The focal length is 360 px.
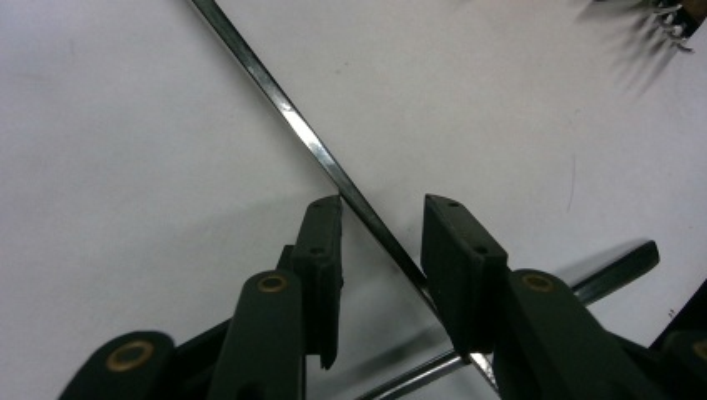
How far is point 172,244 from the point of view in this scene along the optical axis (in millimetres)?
102

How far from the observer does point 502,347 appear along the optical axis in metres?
0.067

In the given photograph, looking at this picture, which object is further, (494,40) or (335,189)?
(494,40)

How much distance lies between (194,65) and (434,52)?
0.081 metres

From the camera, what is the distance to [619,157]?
0.140 m

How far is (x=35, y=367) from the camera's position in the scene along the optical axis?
0.299ft

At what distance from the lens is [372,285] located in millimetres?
113

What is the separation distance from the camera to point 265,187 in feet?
0.360

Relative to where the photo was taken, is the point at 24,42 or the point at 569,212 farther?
the point at 569,212

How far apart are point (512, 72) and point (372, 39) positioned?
0.179 ft

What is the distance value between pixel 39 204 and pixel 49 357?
4.0cm

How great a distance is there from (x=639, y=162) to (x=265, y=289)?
152mm

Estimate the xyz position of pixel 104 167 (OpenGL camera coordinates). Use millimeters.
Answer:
(-70, 9, -101)

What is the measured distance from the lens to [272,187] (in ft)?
0.362

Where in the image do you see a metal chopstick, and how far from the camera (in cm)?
[317, 149], 11.5 cm

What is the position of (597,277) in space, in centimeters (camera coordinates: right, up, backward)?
(8.7, -2.7, -12.8)

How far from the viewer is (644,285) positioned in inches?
5.29

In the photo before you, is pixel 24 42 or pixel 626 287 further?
pixel 626 287
